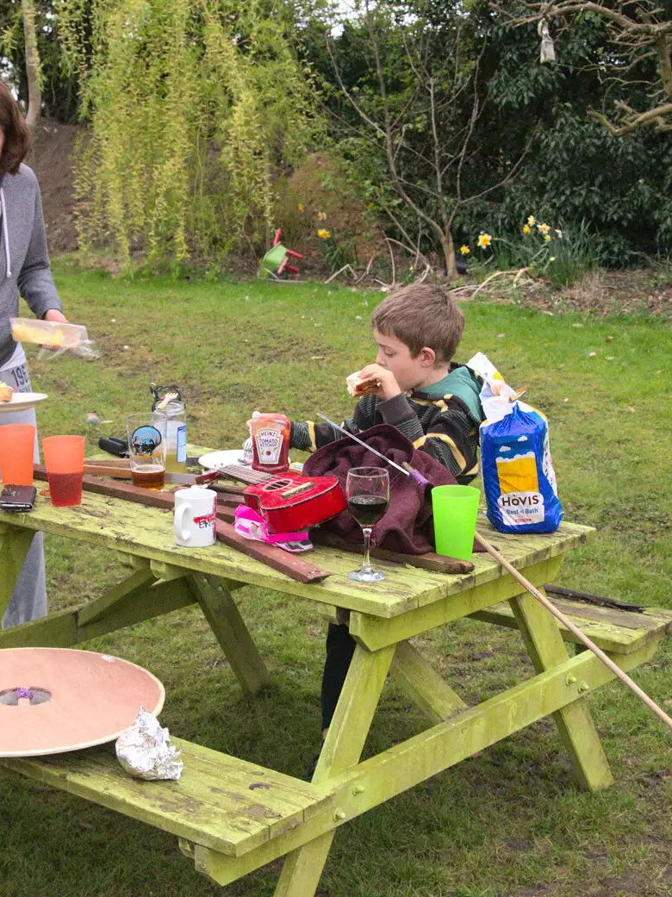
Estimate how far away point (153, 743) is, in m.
2.643
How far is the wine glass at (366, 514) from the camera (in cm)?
276.2
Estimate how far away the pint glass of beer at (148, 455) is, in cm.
351.2
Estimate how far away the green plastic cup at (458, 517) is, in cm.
290.2
